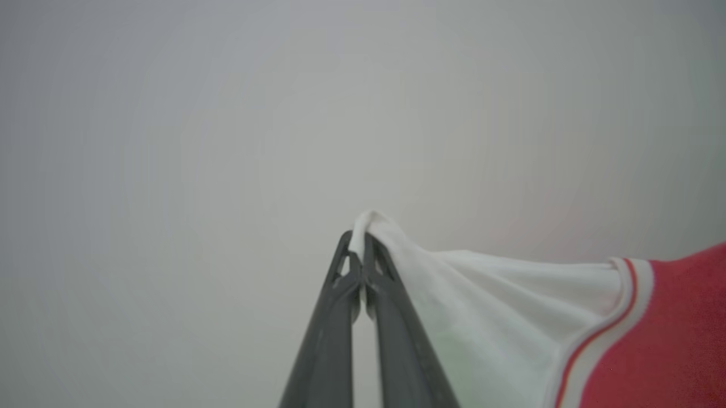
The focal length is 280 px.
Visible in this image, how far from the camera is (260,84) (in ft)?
1.269

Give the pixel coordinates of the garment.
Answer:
(669, 340)

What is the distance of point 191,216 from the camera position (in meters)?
0.381

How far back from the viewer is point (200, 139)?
384 millimetres

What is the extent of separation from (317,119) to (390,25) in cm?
16.8

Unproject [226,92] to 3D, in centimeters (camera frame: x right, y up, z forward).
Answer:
(-18.6, 14.3, 38.6)

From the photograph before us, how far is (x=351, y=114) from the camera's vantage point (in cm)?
38.0

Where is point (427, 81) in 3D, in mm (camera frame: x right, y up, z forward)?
(91, 154, 377)

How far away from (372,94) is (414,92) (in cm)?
5.6

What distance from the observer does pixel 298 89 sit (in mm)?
383

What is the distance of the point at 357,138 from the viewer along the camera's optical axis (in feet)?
1.243

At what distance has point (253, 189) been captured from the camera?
0.388 meters

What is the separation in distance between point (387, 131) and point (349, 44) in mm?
134

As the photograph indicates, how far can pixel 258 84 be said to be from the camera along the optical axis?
387 mm

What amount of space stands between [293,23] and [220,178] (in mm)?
241
